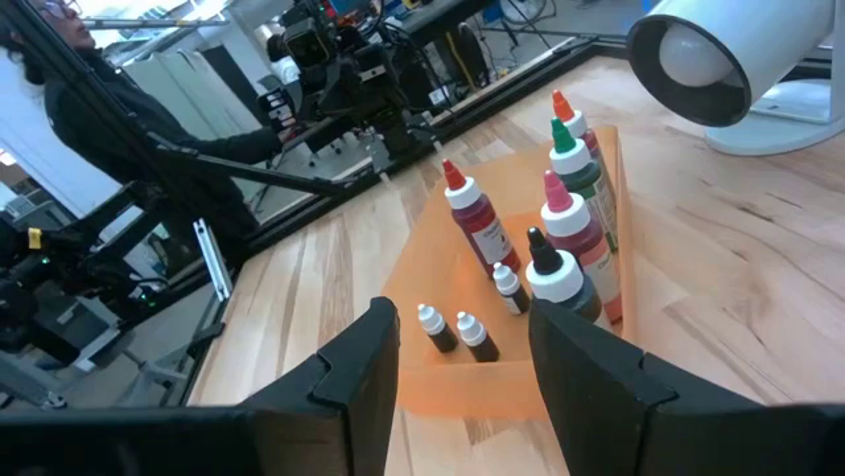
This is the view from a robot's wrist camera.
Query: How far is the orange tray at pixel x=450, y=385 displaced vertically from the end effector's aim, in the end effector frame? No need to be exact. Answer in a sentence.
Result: It's 120 mm down.
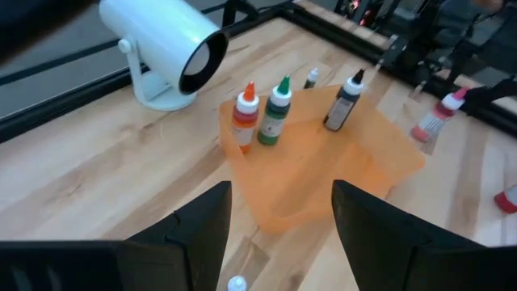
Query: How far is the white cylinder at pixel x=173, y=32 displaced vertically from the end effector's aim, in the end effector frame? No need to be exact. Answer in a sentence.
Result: It's 80 mm up.
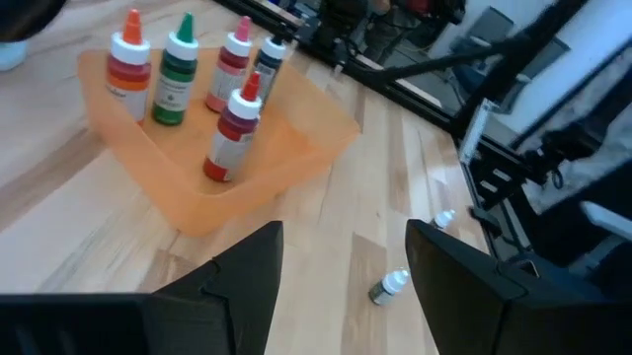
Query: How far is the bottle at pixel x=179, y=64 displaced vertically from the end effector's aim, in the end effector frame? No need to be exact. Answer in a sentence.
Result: It's 56 mm up.
